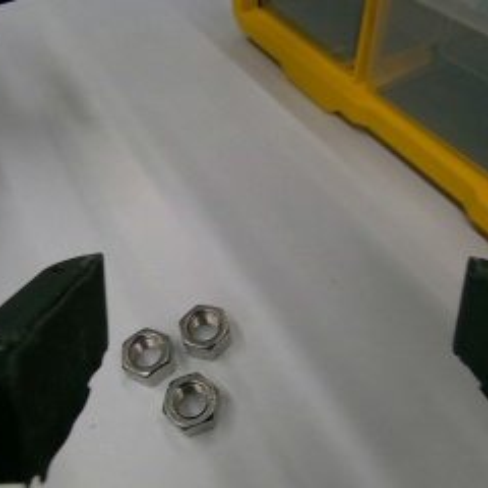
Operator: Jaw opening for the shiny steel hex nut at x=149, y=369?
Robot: 0.8 inches
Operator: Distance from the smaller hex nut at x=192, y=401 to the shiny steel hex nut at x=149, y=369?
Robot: 0.9 inches
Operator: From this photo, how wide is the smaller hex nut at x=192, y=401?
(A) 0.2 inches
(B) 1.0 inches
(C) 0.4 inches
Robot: B
